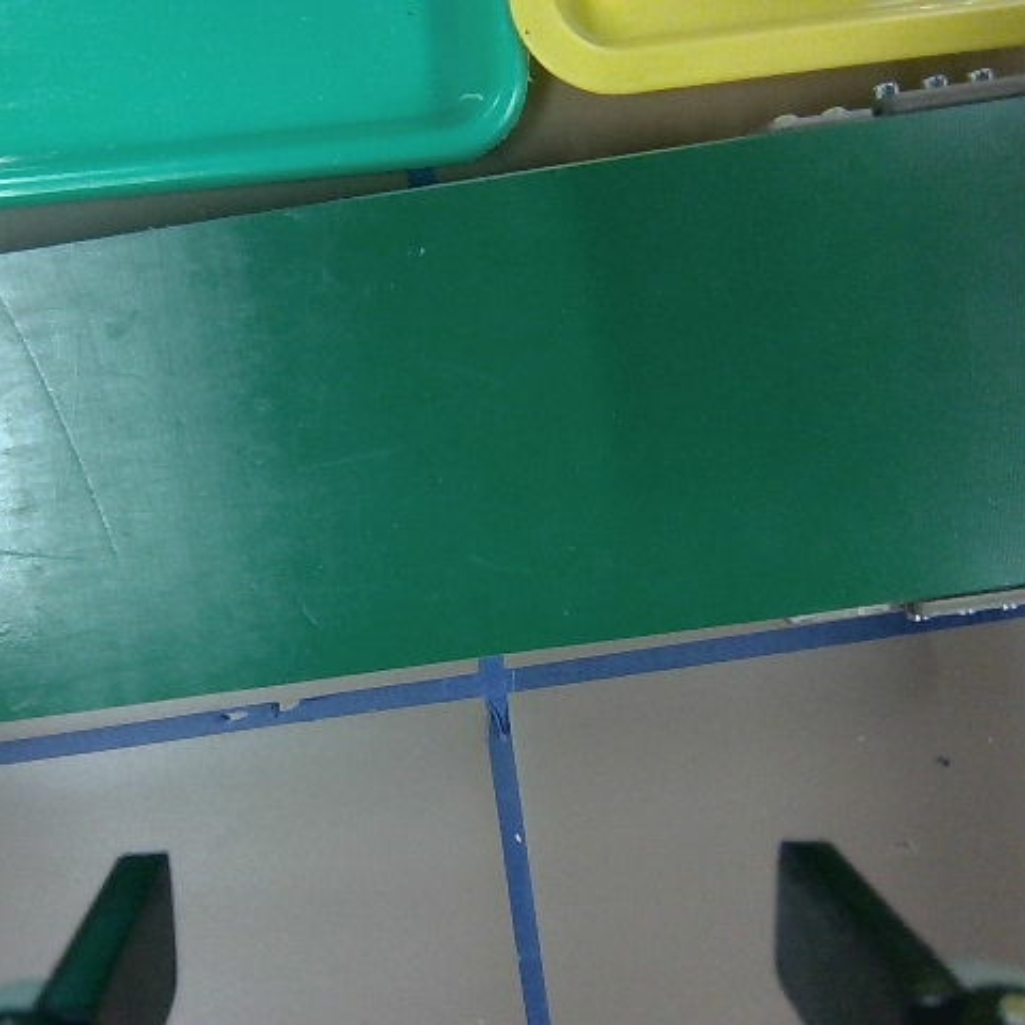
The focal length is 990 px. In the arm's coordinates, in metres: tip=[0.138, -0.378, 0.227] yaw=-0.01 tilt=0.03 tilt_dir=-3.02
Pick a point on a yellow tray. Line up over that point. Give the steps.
Yellow tray: at (601, 43)
Spot straight below the gripper: (446, 631)
Offset right in the picture ≈ 0.056 m
Offset up in the picture ≈ 0.193 m
Picture right, in the arm's axes = (cos(yaw), sin(yaw)) = (cos(-0.01), sin(-0.01)) = (1.000, -0.010)
Picture up, in the arm's axes = (-sin(yaw), cos(yaw)) = (0.010, 1.000)
Move = offset right · picture right + offset up · picture up = 0.056 · (1.000, -0.010) + 0.193 · (0.010, 1.000) = (0.058, 0.192) m
Target = tip + move = (0.138, -0.378) + (0.058, 0.192) = (0.196, -0.186) m
Distance to move = √(0.058² + 0.192²) = 0.201 m
Lined up before moving (within 0.02 m)? 0.201 ≥ 0.02, so no
